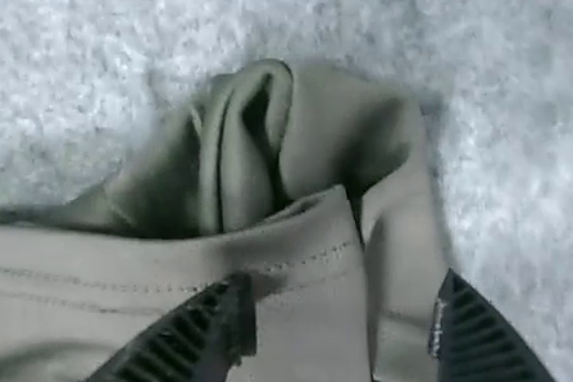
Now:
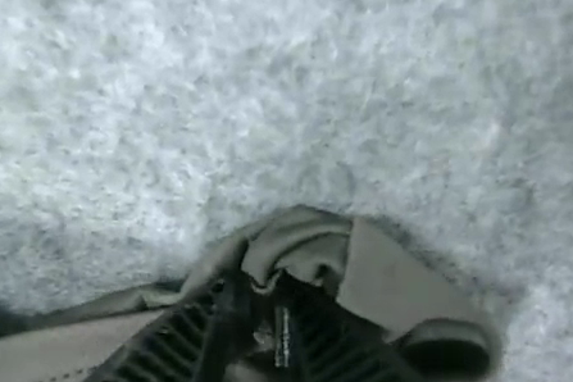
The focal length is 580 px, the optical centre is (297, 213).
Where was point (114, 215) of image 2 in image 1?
[79, 109]
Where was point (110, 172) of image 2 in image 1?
[67, 68]
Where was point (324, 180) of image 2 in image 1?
[239, 34]
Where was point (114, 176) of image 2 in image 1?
[70, 71]
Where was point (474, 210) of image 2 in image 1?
[369, 31]
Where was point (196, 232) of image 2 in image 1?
[147, 109]
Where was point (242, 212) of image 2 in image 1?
[180, 81]
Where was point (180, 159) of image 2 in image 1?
[117, 42]
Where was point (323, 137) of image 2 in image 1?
out of view
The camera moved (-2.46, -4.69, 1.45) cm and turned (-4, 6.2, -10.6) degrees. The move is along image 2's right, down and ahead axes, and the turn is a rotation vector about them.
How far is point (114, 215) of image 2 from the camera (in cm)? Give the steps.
In image 1: (79, 109)
Lens distortion: small
Corrected for the turn = (79, 109) rotated by (4, -6.2, 10.6) degrees = (28, 14)
Disparity in y = 14 - 215 = -201 px
Pixels from centre = 14 - 213 = -199 px
Depth = (focal length · move down - pixels from centre · move ahead) / disparity = (580 · (-4.69) - (-199) · 1.45) / (-201) = (-2720.2 - (-288.55)) / (-201) = -2431.65 / (-201) = 12.1 cm
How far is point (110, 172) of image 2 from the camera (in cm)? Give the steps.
In image 1: (67, 68)
Lens distortion: small
Corrected for the turn = (67, 68) rotated by (4, -6.2, 10.6) degrees = (22, -33)
Disparity in y = -33 - 172 = -205 px
Pixels from centre = -33 - 213 = -246 px
Depth = (focal length · move down - pixels from centre · move ahead) / disparity = (580 · (-4.69) - (-246) · 1.45) / (-205) = (-2720.2 - (-356.7)) / (-205) = -2363.5 / (-205) = 11.5 cm
